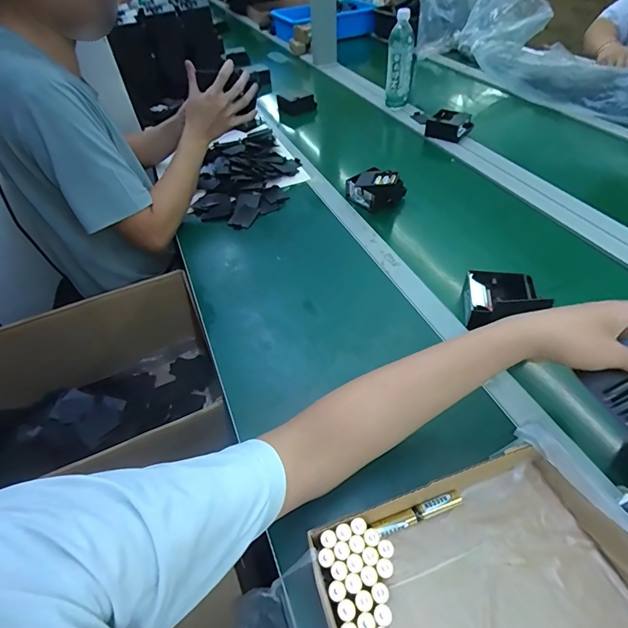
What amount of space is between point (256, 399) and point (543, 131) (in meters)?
1.255

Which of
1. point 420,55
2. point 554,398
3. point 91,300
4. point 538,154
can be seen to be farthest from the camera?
point 420,55

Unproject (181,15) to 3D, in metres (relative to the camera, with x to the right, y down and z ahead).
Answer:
(-0.387, -0.874, 1.148)

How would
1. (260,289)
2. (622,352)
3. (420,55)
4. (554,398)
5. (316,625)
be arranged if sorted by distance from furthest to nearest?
(420,55), (260,289), (554,398), (622,352), (316,625)

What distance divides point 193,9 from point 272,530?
142.0cm

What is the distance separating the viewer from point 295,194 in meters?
0.836

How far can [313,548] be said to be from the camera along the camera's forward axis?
0.332 metres

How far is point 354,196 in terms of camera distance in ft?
2.665

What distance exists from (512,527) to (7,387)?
863 mm

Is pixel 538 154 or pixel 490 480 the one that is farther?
pixel 538 154

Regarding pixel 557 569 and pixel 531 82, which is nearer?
pixel 557 569

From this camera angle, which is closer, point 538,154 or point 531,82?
point 531,82

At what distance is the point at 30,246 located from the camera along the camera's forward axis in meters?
0.937

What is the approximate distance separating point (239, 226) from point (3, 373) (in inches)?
20.33

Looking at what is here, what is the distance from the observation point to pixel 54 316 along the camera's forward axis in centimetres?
69.8

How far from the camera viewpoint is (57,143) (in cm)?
54.6

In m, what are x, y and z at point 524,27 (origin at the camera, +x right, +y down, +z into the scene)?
(0.759, -1.034, 1.414)

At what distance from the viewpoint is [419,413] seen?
0.391 m

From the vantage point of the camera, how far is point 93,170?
1.991ft

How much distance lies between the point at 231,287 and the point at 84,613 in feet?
1.578

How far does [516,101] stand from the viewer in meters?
1.180

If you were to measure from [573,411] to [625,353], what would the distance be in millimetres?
129

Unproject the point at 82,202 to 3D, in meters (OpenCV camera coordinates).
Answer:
(-0.366, -0.176, 0.619)
